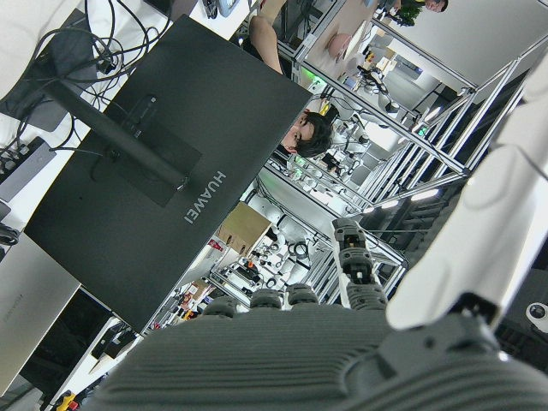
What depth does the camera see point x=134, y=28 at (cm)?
approximately 80.0 cm
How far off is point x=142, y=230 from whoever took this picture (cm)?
approximately 72.2 cm
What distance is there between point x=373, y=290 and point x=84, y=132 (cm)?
approximately 78.3 cm
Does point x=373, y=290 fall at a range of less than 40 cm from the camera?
yep
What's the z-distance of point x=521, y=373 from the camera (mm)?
approximately 105 mm
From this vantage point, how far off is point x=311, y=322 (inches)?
approximately 8.9 in
